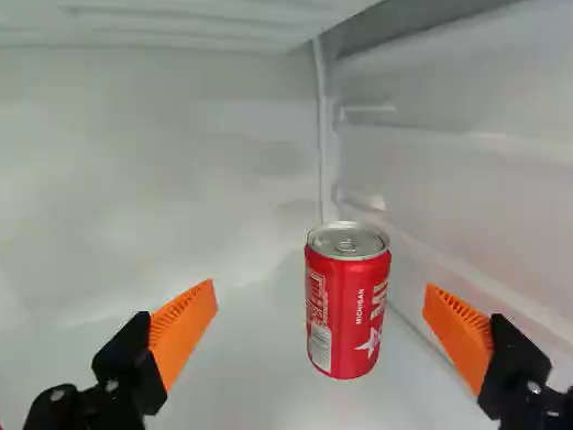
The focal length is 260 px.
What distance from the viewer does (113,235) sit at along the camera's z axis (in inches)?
10.71

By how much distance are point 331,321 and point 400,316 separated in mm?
115

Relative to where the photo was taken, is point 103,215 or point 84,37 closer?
point 84,37

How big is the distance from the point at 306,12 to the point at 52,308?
0.33m

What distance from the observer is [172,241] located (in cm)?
28.8

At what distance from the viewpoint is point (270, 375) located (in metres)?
0.21

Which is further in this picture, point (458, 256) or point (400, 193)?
point (400, 193)

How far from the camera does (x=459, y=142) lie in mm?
153

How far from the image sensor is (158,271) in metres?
0.29

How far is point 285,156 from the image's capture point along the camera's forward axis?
300 mm

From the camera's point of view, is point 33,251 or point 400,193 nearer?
point 400,193

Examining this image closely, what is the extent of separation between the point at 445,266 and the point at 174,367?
179 mm

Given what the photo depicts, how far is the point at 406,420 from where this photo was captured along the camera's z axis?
0.16m

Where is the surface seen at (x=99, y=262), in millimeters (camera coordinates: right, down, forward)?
(-177, 46, 274)

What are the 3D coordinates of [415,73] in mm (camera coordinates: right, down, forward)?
(91, -101, 180)

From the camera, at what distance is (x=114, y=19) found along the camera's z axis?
0.525 ft

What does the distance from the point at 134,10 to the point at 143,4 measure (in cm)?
1.1
